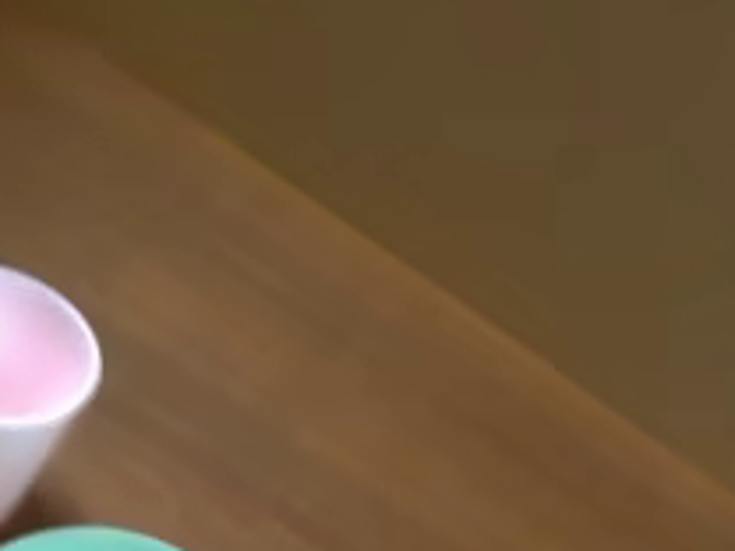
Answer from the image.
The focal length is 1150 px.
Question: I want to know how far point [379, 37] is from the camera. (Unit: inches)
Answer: Approximately 26.5 in.

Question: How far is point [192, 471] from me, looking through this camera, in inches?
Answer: Approximately 20.4 in.

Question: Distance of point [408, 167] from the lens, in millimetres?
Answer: Approximately 700 mm.

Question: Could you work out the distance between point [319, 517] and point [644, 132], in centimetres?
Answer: Approximately 27.9 cm.

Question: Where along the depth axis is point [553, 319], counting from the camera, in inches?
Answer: Approximately 27.6 in.

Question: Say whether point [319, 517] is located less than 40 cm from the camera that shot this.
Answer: No.

